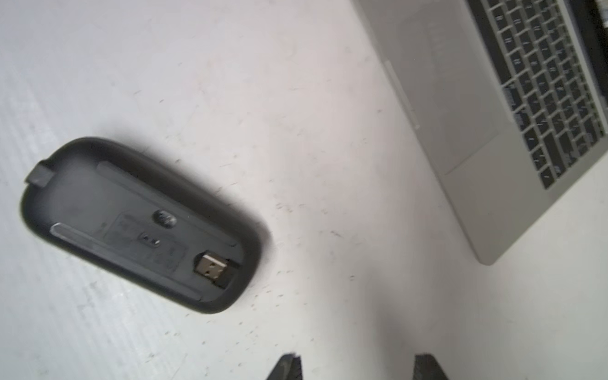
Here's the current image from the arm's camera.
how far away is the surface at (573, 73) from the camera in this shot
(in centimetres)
Estimated at 26.3 centimetres.
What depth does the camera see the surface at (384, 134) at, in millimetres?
Around 228 millimetres.
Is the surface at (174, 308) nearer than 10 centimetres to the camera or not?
No
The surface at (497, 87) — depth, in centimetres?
Around 24.5 centimetres.
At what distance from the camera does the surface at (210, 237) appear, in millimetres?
That's 181 millimetres.
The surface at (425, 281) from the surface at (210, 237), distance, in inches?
6.4 inches
